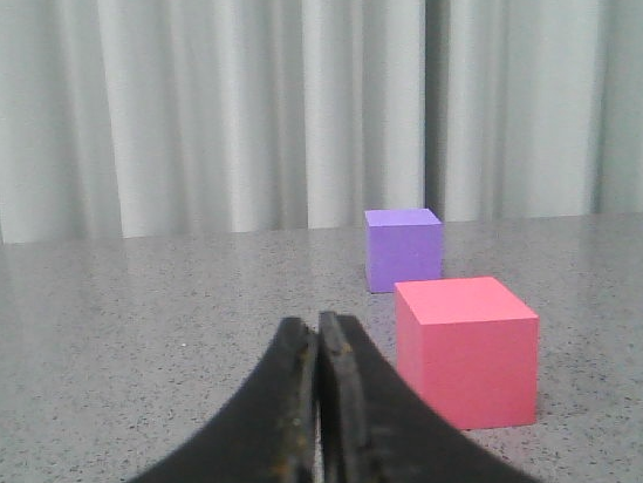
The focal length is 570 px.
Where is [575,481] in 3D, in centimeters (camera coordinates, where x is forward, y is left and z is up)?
(26.2, -11.3, -10.6)

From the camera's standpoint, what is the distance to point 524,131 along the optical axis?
0.726 m

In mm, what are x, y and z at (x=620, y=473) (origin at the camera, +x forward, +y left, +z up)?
(266, -135, -104)

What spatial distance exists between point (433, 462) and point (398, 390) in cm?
2.1

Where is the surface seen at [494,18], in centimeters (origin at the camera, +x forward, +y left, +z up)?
(68.5, -20.7, 26.7)

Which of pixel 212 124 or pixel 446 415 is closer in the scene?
pixel 446 415

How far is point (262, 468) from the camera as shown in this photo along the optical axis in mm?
65

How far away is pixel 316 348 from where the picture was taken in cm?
11.4

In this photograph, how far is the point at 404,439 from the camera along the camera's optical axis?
7.2 centimetres

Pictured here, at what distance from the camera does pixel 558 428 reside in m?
0.301

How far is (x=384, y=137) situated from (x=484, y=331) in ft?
1.498

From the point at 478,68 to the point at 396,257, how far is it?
32.4 centimetres

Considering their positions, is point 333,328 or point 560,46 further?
point 560,46

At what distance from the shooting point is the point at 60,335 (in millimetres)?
436

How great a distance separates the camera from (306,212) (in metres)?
0.737

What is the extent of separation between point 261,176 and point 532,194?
0.348 metres

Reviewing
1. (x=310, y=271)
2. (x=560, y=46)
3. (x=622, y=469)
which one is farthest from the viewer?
(x=560, y=46)

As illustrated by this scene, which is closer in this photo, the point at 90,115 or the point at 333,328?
the point at 333,328

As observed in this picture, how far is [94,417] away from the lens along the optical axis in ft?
1.067

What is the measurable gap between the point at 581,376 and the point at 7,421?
0.332 m

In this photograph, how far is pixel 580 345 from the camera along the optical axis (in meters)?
0.389

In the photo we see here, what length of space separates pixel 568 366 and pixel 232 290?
0.278 meters

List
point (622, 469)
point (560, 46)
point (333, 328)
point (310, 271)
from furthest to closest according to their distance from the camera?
1. point (560, 46)
2. point (310, 271)
3. point (622, 469)
4. point (333, 328)
